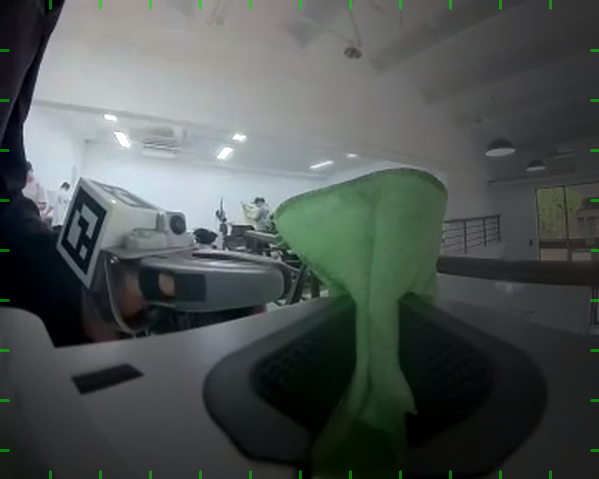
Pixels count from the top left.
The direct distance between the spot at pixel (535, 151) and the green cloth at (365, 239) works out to 6.35 m.
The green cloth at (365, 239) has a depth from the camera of 0.11 m.
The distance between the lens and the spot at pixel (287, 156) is 4.67 m.
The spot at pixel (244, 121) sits 2.76 m from the camera.
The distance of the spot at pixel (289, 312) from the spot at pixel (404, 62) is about 3.97 m.
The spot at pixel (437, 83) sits 3.17 m from the camera.
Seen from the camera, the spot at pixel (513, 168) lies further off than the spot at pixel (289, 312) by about 4.07 m.
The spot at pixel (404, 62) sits 2.79 m from the camera.
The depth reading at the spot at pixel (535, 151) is 3.63 m.
